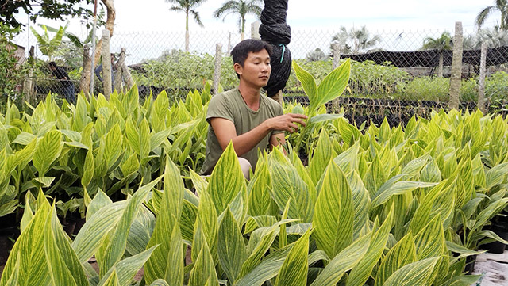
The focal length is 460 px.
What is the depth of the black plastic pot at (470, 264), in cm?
180.0
